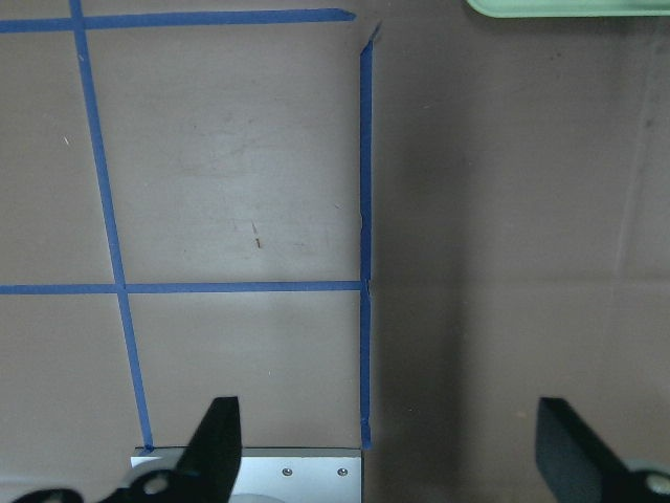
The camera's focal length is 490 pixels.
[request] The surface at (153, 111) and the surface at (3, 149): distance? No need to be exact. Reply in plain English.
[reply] The vector from the surface at (153, 111) to the surface at (3, 149) has a length of 0.15 metres.
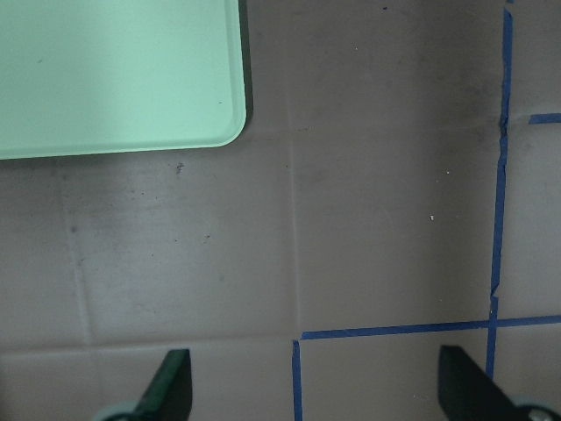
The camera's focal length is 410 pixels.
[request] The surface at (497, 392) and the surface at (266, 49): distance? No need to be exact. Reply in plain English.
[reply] The vector from the surface at (497, 392) to the surface at (266, 49) has a length of 0.38 metres.
